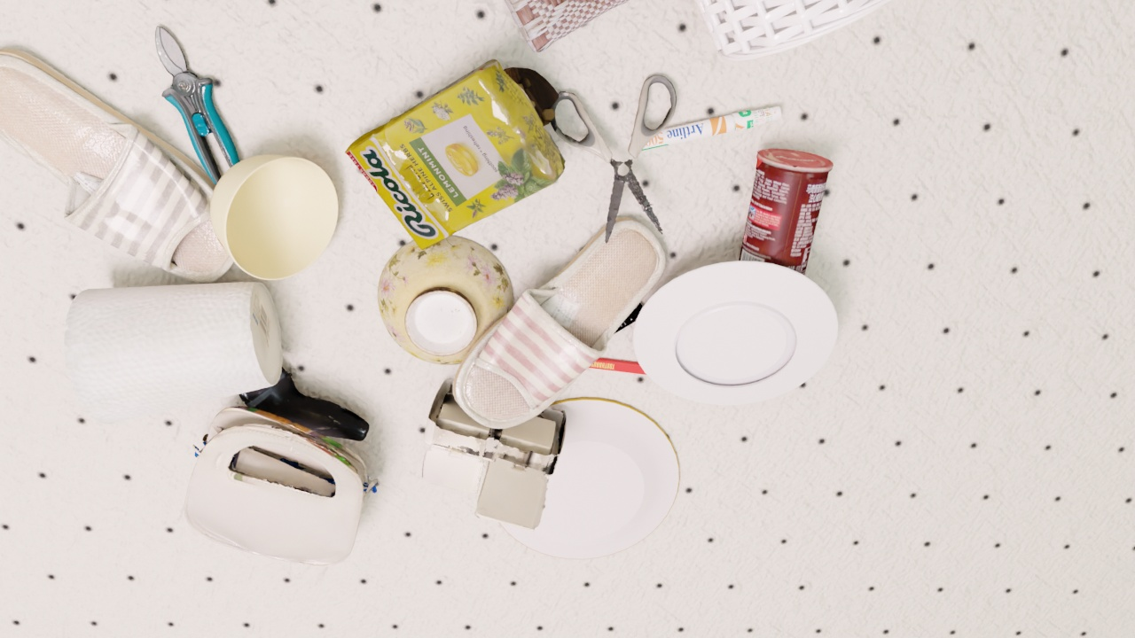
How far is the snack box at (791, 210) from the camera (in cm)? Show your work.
Opposite edges: (796, 150), (772, 263)
True size ≈ 11.4 cm
Size in the image = √((796 - 772)² + (263 - 150)²) = 116 px
Focal length ≈ 810 px
Depth = focal length × true size / size in the image = 810 × 11.4 / 116 = 79.6 cm
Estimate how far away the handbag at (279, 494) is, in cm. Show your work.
Opposite edges: (194, 464), (361, 515)
True size ≈ 18.8 cm
Size in the image = √((361 - 194)² + (515 - 464)²) = 175 px
Depth = focal length × true size / size in the image = 810 × 18.8 / 175 = 87.0 cm
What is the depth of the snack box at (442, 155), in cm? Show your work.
Opposite edges: (383, 201), (539, 109)
True size ≈ 16.4 cm
Size in the image = √((539 - 383)² + (201 - 109)²) = 181 px
Depth = focal length × true size / size in the image = 810 × 16.4 / 181 = 73.4 cm
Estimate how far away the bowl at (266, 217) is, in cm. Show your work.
Opposite edges: (210, 217), (339, 217)
True size ≈ 12.1 cm
Size in the image = 339 - 210 = 129 px
Depth = focal length × true size / size in the image = 810 × 12.1 / 129 = 76.0 cm
